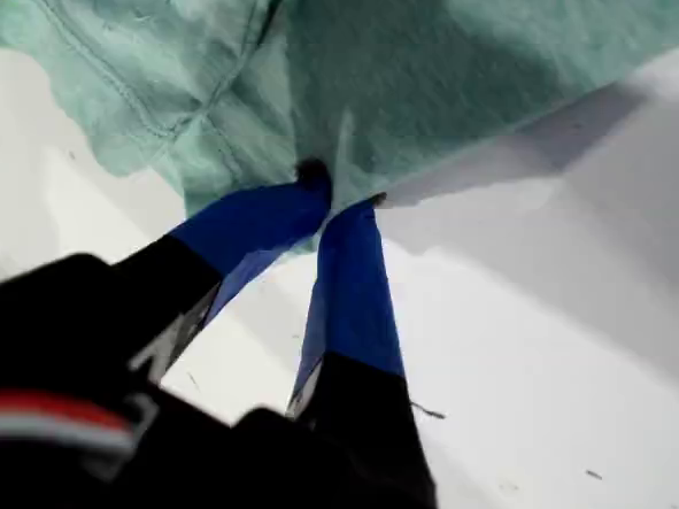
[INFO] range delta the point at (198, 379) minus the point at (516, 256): 6.6 in
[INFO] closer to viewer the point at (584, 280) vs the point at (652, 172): The point at (652, 172)
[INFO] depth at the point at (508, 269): 6.8 in
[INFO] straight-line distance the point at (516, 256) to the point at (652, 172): 1.7 in
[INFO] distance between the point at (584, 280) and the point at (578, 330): 0.7 in
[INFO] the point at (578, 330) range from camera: 6.8 in
